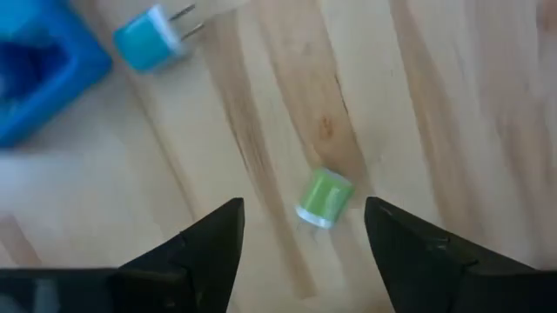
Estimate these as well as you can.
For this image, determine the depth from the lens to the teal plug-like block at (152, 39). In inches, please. I'd estimate 6.8 in.
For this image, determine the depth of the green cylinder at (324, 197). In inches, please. I'd estimate 7.9 in.
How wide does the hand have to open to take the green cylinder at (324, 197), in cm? Something like 3.0 cm.
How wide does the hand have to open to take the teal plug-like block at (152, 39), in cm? Something like 3.8 cm.
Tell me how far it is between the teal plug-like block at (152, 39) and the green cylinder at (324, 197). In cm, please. approx 15.2 cm
